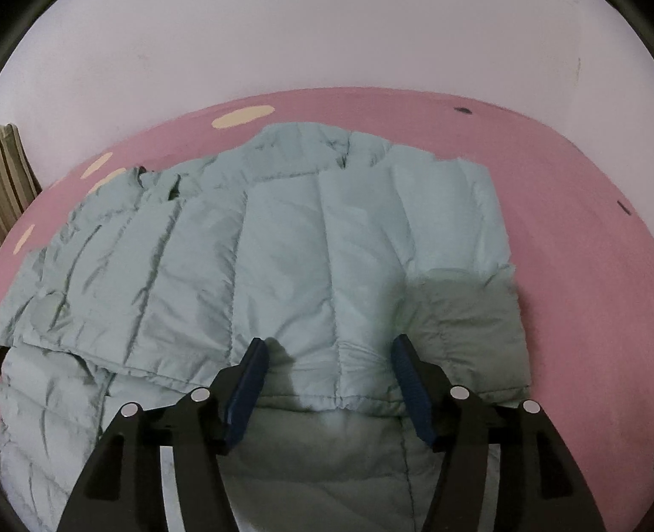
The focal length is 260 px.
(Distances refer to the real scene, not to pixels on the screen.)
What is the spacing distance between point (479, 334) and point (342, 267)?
79 mm

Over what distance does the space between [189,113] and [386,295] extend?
0.610 metres

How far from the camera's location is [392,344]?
0.357 feet

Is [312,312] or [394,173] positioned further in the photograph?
[394,173]

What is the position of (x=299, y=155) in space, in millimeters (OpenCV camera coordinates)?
(-25, -99, 218)

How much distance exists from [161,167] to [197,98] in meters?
0.311

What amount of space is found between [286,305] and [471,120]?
43.1 centimetres

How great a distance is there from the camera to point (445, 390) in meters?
0.070

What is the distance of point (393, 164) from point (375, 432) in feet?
0.605

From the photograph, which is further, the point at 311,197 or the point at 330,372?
the point at 311,197

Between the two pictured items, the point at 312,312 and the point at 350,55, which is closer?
the point at 312,312

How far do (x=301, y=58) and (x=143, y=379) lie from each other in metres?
0.578

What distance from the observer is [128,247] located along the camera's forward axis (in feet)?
0.513

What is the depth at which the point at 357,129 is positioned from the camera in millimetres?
293

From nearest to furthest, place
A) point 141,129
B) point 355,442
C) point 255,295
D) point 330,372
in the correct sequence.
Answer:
1. point 355,442
2. point 330,372
3. point 255,295
4. point 141,129

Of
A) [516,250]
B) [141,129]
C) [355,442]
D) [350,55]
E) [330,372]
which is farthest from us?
[141,129]

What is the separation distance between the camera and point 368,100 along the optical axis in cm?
37.7

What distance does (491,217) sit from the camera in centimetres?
14.7

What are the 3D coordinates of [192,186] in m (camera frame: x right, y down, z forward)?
(-0.124, -0.075, 0.210)

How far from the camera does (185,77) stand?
414 millimetres

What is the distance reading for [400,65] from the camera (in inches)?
16.21

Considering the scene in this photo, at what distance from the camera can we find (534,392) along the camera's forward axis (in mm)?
95

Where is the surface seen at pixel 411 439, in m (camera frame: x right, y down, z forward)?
(0.033, 0.067, 0.081)
